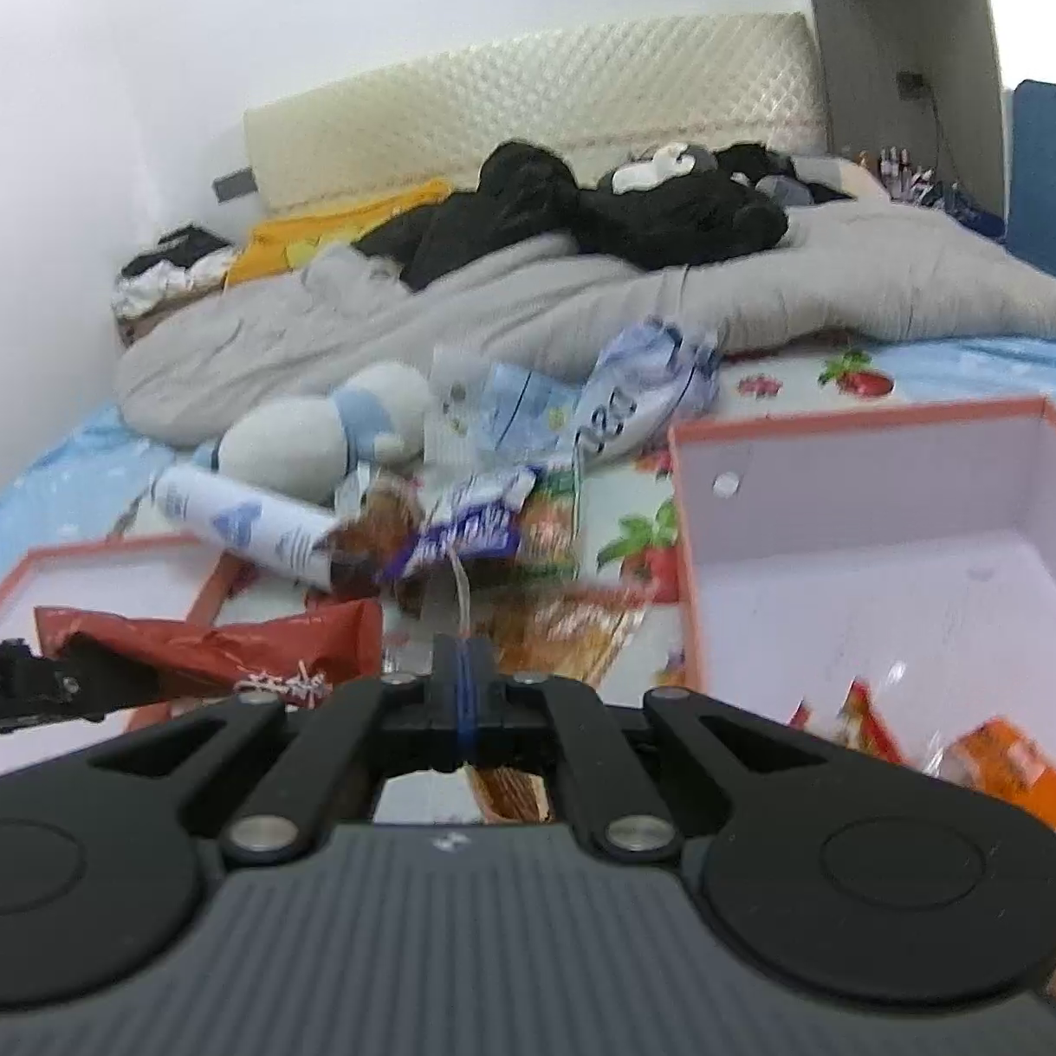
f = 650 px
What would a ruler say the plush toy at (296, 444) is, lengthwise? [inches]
8 in.

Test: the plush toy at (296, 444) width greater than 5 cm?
Yep.

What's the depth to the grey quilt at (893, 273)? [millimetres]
620 mm.

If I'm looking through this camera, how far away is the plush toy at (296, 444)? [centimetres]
57 cm.

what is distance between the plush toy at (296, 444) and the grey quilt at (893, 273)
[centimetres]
72 cm.

